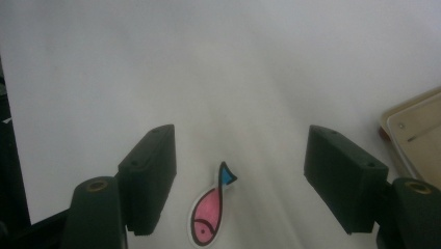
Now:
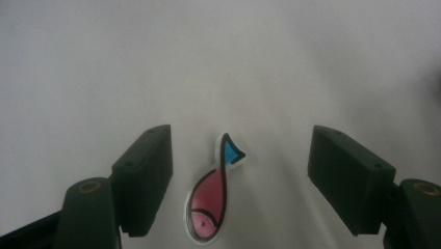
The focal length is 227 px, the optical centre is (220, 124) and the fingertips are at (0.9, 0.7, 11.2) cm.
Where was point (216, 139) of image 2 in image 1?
[215, 166]
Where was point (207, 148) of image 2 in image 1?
[208, 173]
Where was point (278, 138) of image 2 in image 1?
[262, 167]
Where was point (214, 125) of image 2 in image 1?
[213, 155]
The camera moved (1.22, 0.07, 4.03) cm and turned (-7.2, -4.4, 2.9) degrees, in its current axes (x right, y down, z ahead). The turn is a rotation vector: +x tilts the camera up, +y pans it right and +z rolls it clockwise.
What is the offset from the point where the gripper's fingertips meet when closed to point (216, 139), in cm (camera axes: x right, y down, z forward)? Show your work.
In image 1: (215, 166)
Lens distortion: small
With the camera's turn undone = (215, 166) rotated by (7.2, 4.4, -2.9) degrees = (234, 137)
Parallax in x = 234 − 216 = 18 px
Pixels from centre = 234 − 220 = 14 px
Depth = (focal length × move right − pixels from centre × move ahead) / parallax = (227 × 1.22 − 14 × 4.03) / 18 = (276.94 − 56.42) / 18 = 220.52 / 18 = 12.3 cm
Right of the camera = (x − centre x) × depth / focal length = (216 − 220) × 12.3 / 227 = -0.2 cm
Down from the camera = (y − centre y) × depth / focal length = (139 − 124) × 12.3 / 227 = 0.8 cm
Offset = (right, down, depth) − fingertips = (-0.2, 0.8, 12.3) − (0.9, 0.7, 11.2) = (-1.1, 0.1, 1.1) cm
Would closing now pinch that exact spot? maybe
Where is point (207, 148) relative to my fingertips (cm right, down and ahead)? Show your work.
In image 1: (208, 173)
Lens distortion: small
With the camera's turn undone = (208, 173) rotated by (7.2, 4.4, -2.9) degrees = (227, 144)
Parallax in x = 227 − 207 = 20 px
Pixels from centre = 227 − 220 = 7 px
Depth = (focal length × move right − pixels from centre × move ahead) / parallax = (227 × 1.22 − 7 × 4.03) / 20 = (276.94 − 28.21) / 20 = 248.73 / 20 = 12.4 cm
Right of the camera = (x − centre x) × depth / focal length = (207 − 220) × 12.4 / 227 = -0.7 cm
Down from the camera = (y − centre y) × depth / focal length = (148 − 124) × 12.4 / 227 = 1.3 cm
Offset = (right, down, depth) − fingertips = (-0.7, 1.3, 12.4) − (0.9, 0.7, 11.2) = (-1.6, 0.6, 1.2) cm
Would closing now pinch that exact spot? maybe
